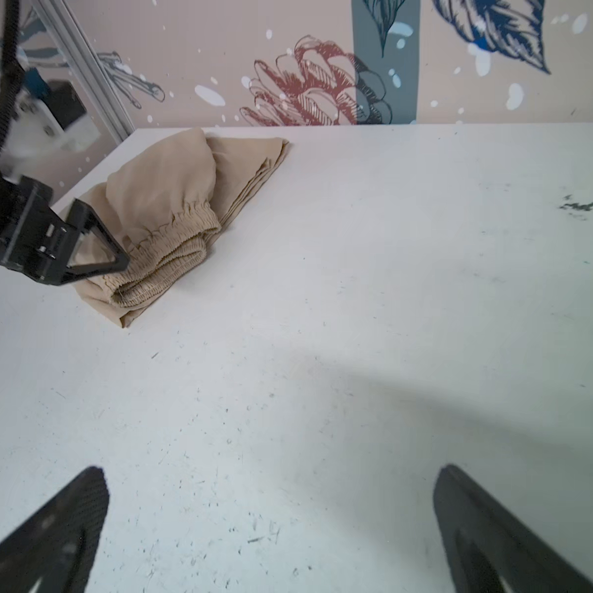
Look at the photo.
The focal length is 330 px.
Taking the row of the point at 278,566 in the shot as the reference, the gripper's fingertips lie above it.
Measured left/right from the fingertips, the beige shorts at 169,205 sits 13.5 cm to the left.
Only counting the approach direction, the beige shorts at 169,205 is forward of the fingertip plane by 39.4 cm.
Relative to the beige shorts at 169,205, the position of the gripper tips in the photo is lower.
